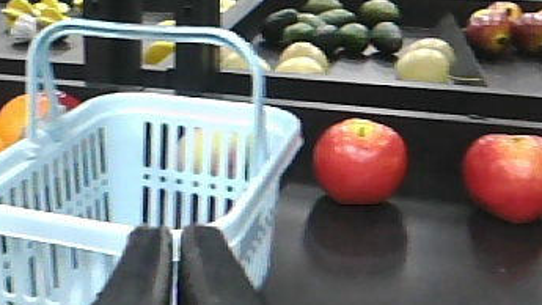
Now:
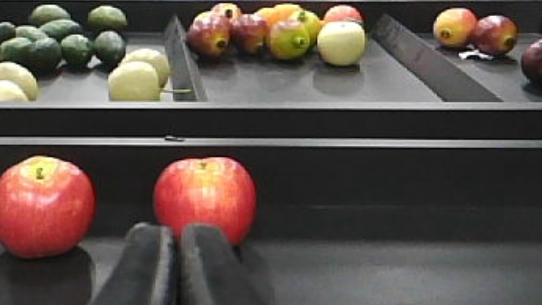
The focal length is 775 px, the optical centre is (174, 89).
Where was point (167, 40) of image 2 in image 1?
[442, 34]
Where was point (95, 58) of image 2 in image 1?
[371, 47]
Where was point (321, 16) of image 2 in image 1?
out of view
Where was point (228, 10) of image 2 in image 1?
[508, 8]
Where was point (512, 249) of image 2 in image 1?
out of view
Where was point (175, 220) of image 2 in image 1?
[486, 186]
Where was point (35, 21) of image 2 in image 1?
[311, 10]
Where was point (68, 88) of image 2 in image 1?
[351, 71]
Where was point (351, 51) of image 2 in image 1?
out of view
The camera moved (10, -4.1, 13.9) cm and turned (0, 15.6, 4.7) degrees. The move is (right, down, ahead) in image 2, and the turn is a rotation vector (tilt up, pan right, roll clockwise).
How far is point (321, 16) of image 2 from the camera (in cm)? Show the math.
Same point in image 1: out of view, so can't triangulate
Depth ≈ 162.1 cm
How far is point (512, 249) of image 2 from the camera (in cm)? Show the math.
Same point in image 1: out of view, so can't triangulate
Depth ≈ 76.2 cm
